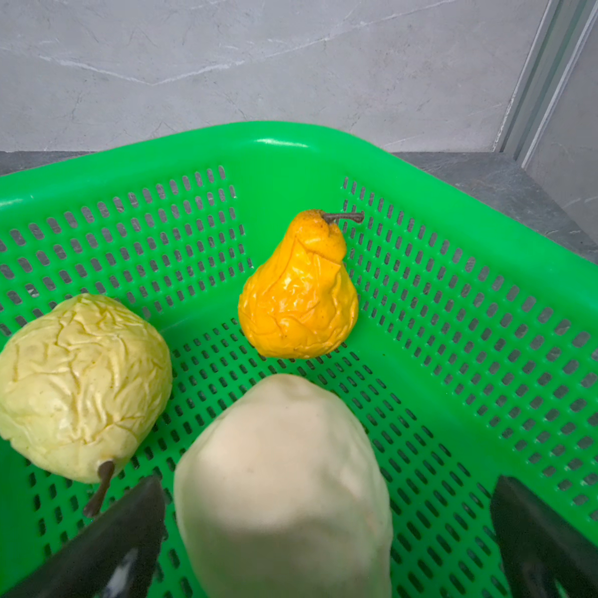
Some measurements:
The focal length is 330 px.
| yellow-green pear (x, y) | [79, 385] |
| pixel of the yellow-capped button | not in frame |
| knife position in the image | not in the image |
